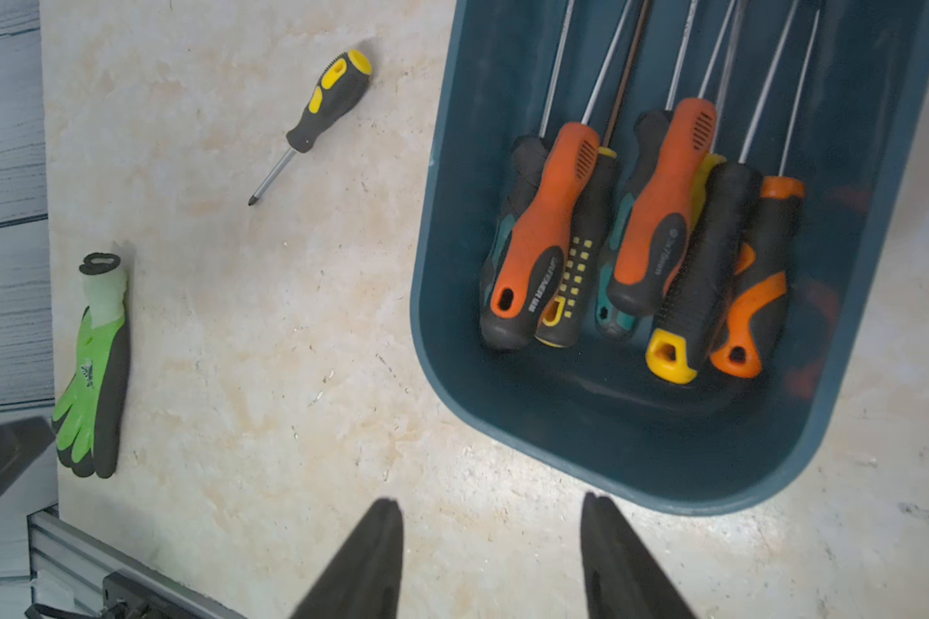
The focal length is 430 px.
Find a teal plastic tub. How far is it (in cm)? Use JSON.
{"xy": [698, 448], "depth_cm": 18.2}
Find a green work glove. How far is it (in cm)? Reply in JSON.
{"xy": [88, 410], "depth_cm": 45.2}
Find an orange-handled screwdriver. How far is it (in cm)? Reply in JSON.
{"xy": [537, 246], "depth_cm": 19.1}
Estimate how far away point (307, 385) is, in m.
0.33
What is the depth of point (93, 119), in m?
0.47
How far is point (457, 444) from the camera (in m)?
0.27
